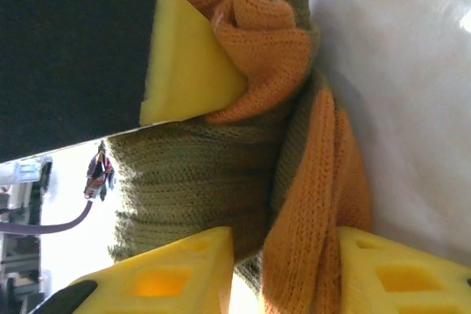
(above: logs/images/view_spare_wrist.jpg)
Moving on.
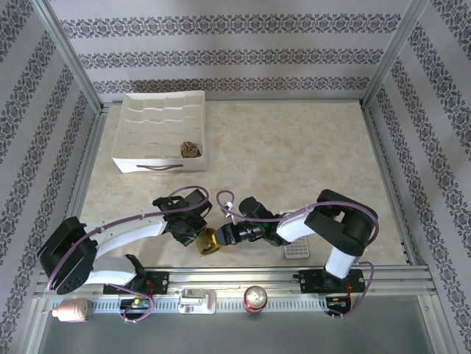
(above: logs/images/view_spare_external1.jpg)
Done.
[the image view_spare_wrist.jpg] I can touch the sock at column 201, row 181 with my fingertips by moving 2.2 cm left, 1.6 cm up and 0.7 cm forward.
